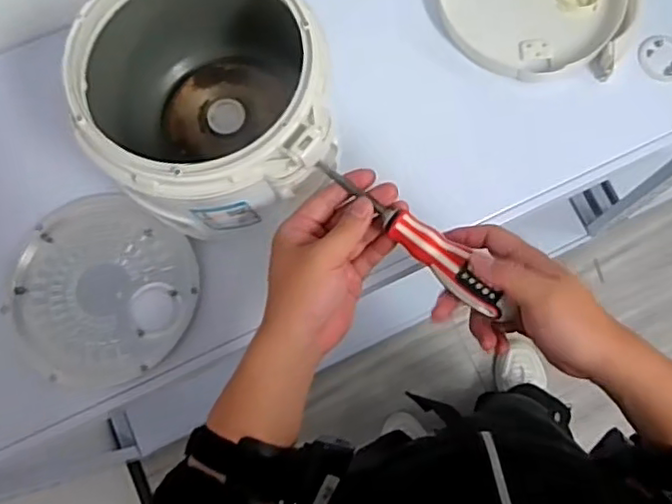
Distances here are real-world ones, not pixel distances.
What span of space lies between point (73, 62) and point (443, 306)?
33.7 centimetres

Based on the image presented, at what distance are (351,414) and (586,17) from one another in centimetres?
116.5

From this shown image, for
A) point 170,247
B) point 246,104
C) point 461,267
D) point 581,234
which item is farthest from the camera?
point 581,234

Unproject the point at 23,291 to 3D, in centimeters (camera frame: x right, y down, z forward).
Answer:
(-30.2, 3.8, 66.1)

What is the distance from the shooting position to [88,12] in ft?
1.646

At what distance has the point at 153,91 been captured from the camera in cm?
60.8

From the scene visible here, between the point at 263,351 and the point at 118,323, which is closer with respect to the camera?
the point at 263,351

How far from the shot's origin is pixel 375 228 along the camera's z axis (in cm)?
49.7

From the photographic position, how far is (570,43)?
66.3 cm

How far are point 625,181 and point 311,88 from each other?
113.6 centimetres

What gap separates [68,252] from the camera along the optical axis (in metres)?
0.669

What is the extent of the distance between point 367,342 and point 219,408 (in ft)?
3.754

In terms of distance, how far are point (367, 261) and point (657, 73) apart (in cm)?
42.2

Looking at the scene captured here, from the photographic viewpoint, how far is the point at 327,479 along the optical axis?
459 millimetres

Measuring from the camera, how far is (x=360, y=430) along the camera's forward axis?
5.264 ft

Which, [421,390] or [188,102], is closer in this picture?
[188,102]

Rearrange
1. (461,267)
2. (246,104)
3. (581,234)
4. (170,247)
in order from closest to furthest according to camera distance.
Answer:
(461,267), (246,104), (170,247), (581,234)

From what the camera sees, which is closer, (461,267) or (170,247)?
(461,267)

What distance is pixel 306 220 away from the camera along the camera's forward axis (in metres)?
0.491

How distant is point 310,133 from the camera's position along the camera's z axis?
1.556 ft

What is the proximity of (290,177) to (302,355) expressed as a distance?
0.133 metres

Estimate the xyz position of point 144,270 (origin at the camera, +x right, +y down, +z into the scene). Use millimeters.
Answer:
(-188, 18, 659)

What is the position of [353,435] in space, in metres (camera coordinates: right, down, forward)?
(0.049, 0.461, 1.610)
